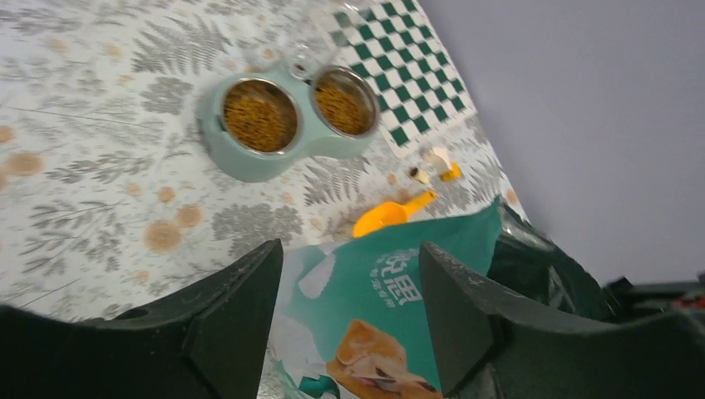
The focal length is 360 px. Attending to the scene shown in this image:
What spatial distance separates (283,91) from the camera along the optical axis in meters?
0.535

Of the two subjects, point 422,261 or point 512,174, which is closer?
point 422,261

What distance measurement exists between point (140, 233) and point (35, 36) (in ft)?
0.893

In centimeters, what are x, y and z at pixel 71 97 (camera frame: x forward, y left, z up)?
(43.5, 34.7, 13.0)

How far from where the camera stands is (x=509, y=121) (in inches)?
33.43

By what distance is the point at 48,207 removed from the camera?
39.4 centimetres

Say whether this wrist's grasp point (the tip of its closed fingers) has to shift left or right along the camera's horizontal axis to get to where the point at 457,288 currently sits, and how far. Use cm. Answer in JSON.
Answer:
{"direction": "right", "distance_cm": 3.0}

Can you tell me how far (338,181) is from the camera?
60.3 cm

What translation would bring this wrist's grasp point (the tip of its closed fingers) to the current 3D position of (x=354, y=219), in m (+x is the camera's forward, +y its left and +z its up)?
(0.450, -0.003, -0.008)

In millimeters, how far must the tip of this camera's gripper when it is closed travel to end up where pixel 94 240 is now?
394

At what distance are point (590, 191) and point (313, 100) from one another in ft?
2.083

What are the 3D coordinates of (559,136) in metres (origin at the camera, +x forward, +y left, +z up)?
(0.780, -0.450, 0.146)

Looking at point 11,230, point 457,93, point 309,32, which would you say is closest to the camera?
point 11,230

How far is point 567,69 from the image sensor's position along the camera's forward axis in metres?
0.722

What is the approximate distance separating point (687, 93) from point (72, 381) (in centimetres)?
85.4

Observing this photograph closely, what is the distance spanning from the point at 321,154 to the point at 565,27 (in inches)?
21.70

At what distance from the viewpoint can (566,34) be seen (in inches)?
27.56

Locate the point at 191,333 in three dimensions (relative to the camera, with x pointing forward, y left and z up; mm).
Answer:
(69, 32, -25)

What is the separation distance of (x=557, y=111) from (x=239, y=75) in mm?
653

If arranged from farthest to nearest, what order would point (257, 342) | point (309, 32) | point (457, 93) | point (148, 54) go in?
point (457, 93)
point (309, 32)
point (148, 54)
point (257, 342)

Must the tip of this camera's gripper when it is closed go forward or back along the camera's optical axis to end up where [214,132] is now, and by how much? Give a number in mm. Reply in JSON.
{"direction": "forward", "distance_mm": 326}

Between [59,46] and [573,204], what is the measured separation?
3.171ft

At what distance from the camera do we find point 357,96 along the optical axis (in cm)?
63.2

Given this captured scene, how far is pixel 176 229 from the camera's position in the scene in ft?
1.494

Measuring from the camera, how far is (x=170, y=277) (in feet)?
1.431

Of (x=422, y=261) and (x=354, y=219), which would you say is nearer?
(x=422, y=261)

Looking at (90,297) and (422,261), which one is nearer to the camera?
(422,261)
